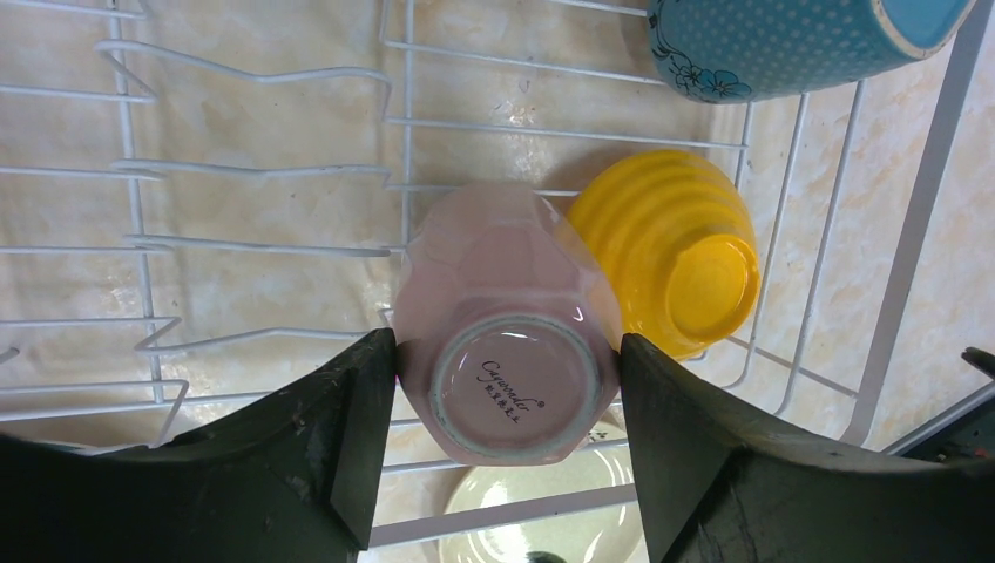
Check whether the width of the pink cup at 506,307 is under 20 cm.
yes
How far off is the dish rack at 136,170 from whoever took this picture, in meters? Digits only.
0.222
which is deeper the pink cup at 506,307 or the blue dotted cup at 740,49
blue dotted cup
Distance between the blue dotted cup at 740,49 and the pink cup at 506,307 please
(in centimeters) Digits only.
16.2
